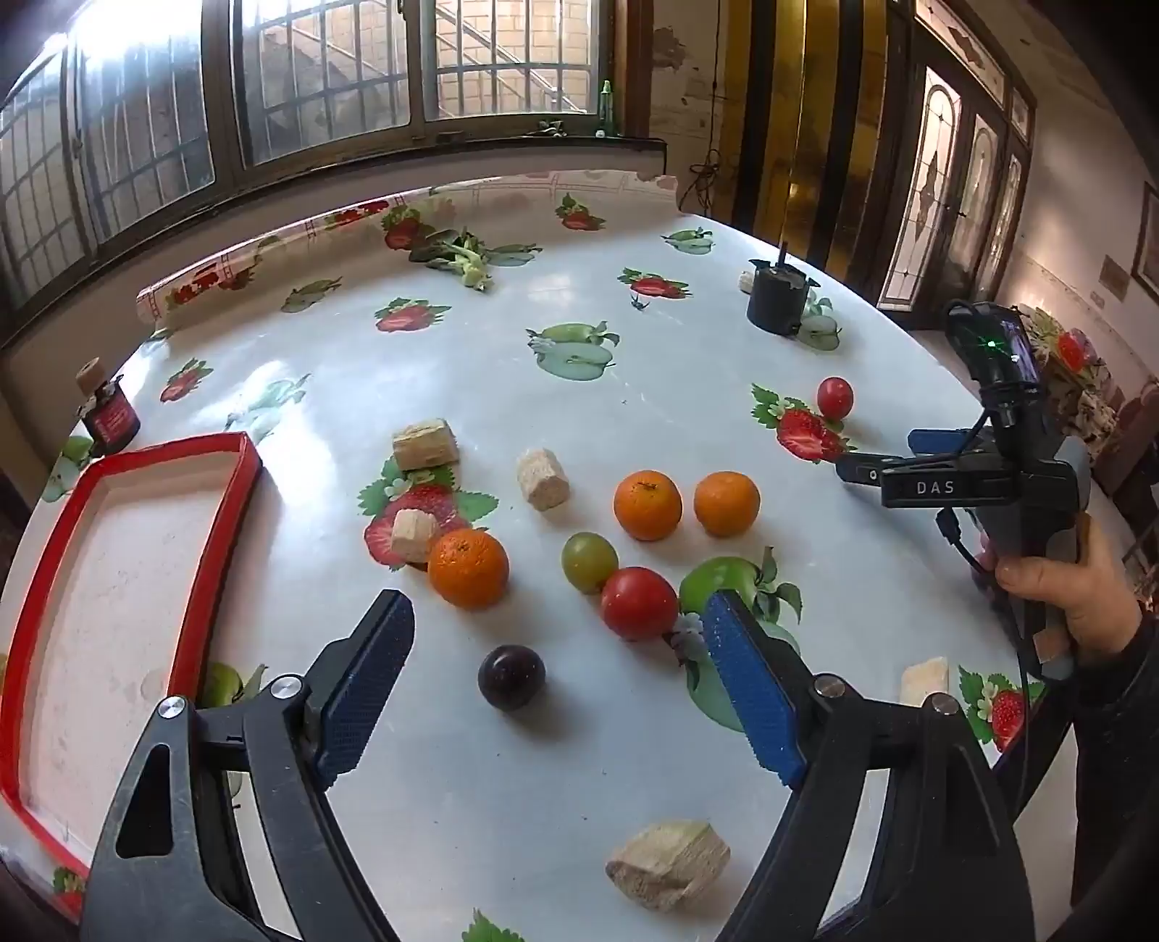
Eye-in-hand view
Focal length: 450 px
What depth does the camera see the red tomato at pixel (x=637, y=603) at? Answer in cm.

17.4 centimetres from the camera.

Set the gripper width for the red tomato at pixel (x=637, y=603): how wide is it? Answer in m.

0.033 metres wide.

